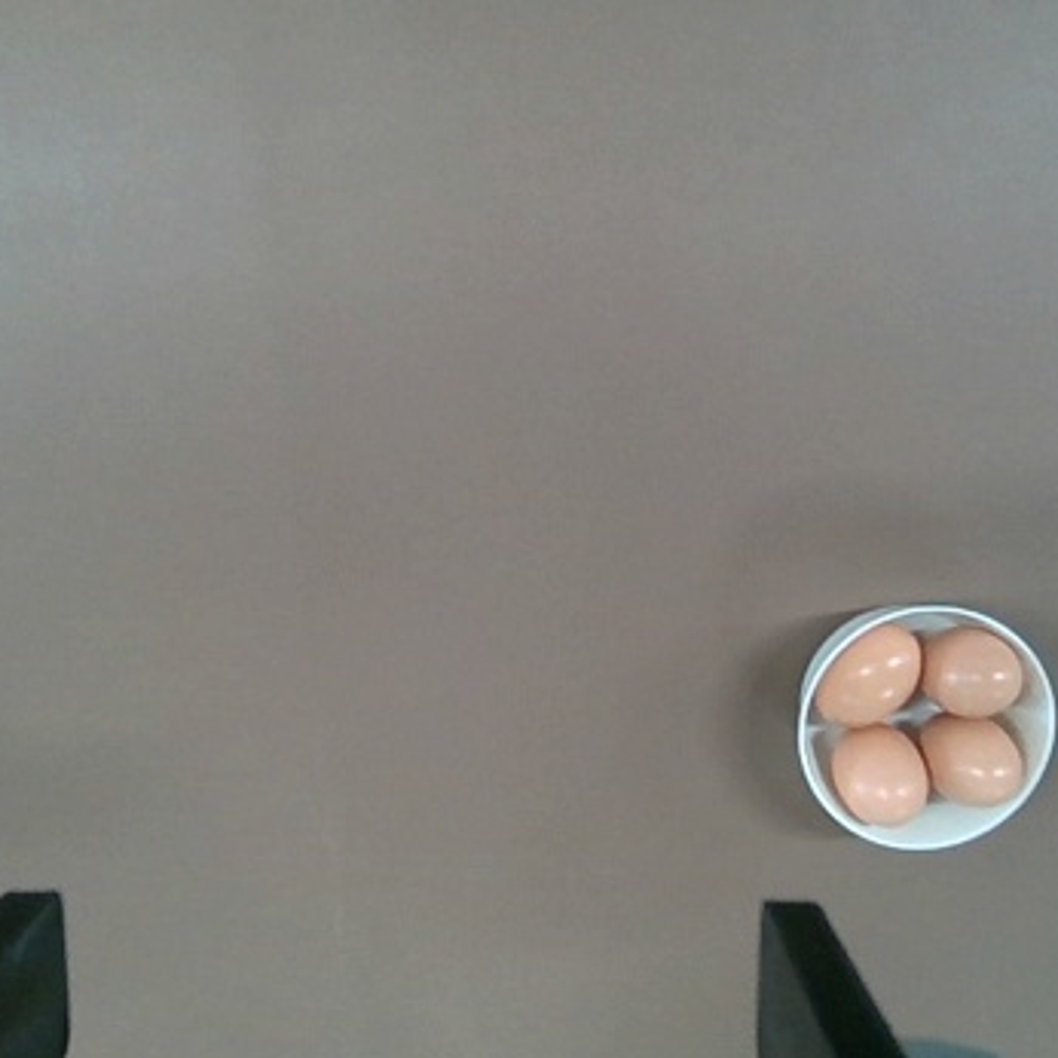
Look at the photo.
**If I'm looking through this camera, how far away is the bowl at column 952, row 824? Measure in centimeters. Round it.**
56

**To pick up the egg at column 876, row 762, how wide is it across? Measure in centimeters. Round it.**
4

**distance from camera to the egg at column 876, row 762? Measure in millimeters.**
546

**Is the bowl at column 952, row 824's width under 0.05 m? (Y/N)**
N

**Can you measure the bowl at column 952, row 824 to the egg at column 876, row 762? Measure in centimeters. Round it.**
5

